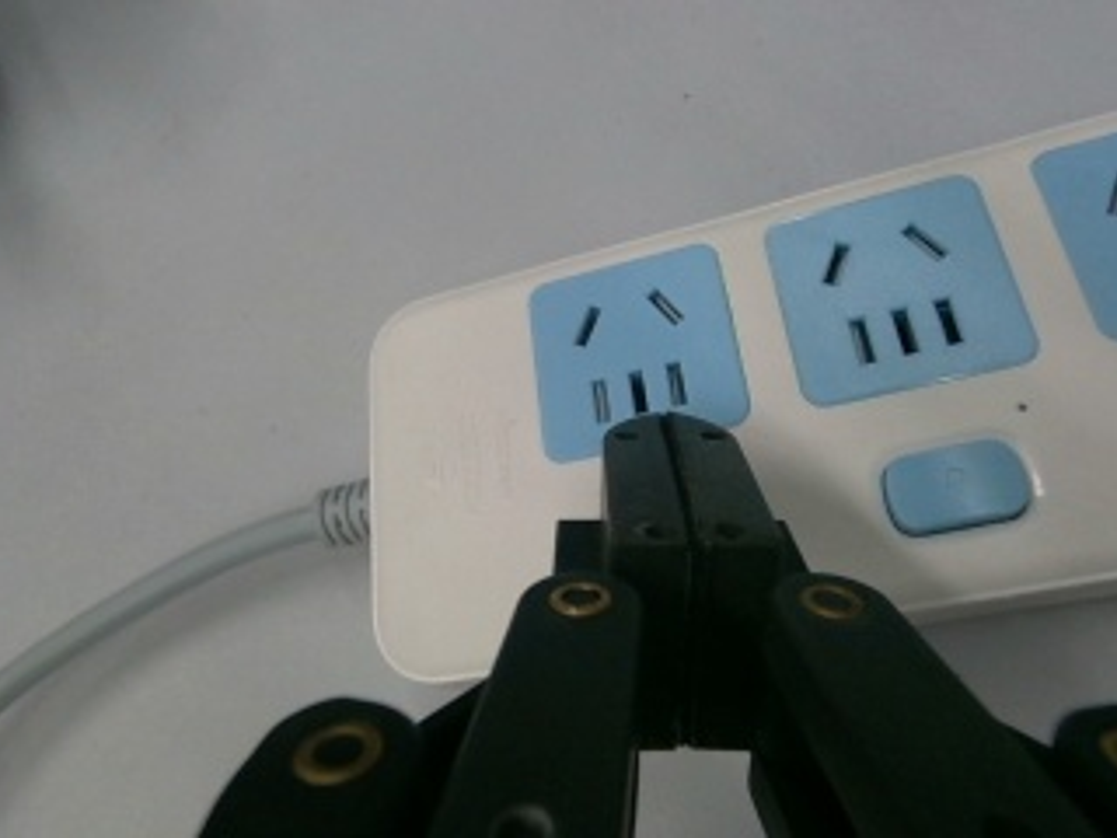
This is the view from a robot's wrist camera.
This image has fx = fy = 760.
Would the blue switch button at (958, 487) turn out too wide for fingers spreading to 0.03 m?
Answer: no
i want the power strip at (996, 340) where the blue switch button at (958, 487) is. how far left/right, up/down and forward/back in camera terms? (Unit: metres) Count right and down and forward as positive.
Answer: [-0.01, +0.02, -0.01]
